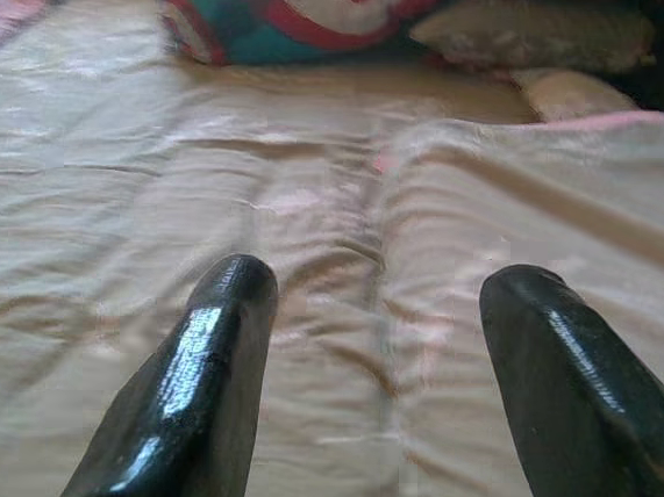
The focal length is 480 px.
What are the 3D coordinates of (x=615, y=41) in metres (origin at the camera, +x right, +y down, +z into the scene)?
(0.508, -0.372, 0.827)

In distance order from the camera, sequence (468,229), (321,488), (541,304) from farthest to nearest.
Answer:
(468,229)
(321,488)
(541,304)

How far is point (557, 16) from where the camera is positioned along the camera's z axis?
809 mm

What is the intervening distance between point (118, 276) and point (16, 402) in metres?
0.141

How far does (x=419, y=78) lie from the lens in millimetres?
870

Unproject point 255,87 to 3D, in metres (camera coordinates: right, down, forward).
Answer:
(-0.133, -0.280, 0.827)

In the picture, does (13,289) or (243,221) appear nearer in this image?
(13,289)

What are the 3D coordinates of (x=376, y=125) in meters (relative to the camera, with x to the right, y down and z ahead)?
(0.070, -0.193, 0.744)

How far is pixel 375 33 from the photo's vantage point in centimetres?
85.3

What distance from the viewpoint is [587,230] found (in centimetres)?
36.7

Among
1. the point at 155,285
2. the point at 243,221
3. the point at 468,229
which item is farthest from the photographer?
the point at 243,221

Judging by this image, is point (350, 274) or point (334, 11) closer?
point (350, 274)

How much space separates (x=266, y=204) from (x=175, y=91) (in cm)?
36.4

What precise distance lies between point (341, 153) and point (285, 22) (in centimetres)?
31.2

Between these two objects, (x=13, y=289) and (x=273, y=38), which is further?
(x=273, y=38)

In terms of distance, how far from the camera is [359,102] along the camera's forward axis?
2.620 ft

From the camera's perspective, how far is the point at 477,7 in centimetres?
79.4

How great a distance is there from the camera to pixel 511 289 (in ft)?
0.292

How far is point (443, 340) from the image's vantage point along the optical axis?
11.87 inches

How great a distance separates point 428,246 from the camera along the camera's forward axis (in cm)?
38.4

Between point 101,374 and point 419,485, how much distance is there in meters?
0.264

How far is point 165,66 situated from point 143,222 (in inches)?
18.11

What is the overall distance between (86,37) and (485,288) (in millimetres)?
1083
